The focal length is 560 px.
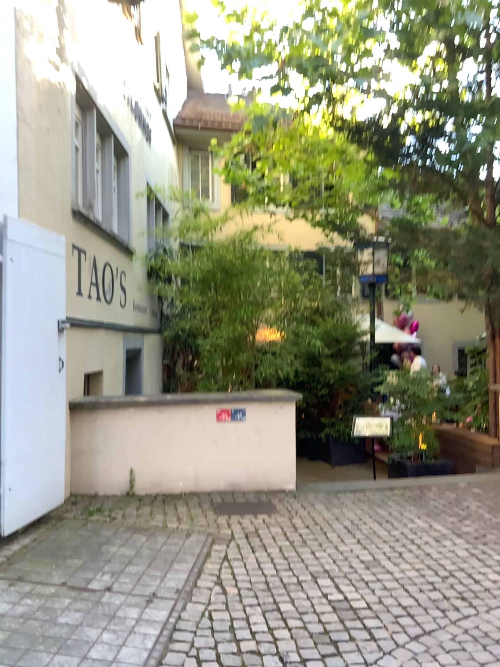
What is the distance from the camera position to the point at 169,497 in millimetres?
4727

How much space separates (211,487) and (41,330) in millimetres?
2096

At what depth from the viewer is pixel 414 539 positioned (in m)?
4.07

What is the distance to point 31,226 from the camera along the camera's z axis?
3.75 meters

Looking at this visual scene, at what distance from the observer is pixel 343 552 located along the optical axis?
3.82 meters

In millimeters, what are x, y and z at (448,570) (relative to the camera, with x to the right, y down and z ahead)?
(1267, 1555, 3545)

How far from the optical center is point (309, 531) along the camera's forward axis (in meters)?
4.19

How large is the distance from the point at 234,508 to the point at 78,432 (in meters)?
1.41

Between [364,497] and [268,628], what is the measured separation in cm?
243

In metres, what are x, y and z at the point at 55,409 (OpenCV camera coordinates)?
(-1.40, 0.60, 4.01)

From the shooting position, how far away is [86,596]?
2.98 meters

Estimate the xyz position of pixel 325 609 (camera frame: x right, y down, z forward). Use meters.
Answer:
(0.41, 1.51, 2.97)

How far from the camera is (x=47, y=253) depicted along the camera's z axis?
384 centimetres

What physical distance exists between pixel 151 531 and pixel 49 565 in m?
0.82

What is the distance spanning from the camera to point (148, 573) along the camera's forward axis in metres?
3.29

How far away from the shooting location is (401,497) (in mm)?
4953
